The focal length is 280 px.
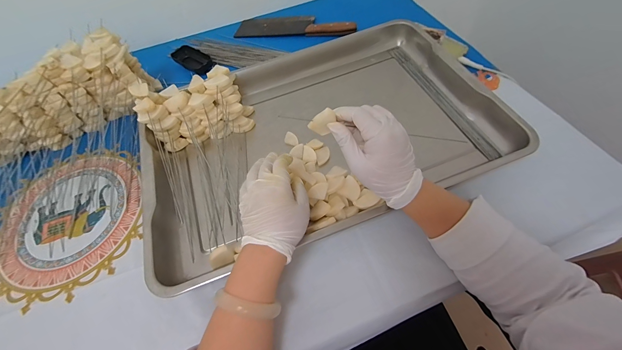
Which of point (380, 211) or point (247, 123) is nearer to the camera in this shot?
point (380, 211)

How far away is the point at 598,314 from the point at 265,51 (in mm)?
706

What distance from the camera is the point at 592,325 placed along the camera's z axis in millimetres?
257

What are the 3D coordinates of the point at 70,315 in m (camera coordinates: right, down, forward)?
(-0.333, 0.194, 0.380)

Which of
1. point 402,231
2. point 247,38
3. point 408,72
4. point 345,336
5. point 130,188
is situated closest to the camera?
point 345,336

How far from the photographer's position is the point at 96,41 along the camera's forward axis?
1.628 feet

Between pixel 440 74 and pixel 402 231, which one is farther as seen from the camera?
pixel 440 74

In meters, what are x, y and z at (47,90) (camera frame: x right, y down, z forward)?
(-0.473, -0.151, 0.493)

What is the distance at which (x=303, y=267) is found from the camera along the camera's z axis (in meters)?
0.382

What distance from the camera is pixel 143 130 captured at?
485mm

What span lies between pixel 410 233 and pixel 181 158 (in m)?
0.417

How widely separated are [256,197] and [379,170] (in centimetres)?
15.2

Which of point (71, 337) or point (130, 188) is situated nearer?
point (71, 337)

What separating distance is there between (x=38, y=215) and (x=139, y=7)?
54.3 centimetres

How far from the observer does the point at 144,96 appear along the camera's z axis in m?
0.461

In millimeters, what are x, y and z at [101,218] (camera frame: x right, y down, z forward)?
(-349, 73, 459)

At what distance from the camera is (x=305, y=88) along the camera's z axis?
58.1 cm

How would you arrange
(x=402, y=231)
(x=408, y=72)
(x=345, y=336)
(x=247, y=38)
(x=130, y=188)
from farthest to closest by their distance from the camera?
1. (x=247, y=38)
2. (x=408, y=72)
3. (x=130, y=188)
4. (x=402, y=231)
5. (x=345, y=336)

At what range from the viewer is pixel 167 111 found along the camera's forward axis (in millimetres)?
483

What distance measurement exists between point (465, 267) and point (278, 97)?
1.458ft

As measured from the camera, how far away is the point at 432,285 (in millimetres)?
356

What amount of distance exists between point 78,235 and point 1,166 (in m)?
0.240

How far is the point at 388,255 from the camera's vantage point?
0.383 metres
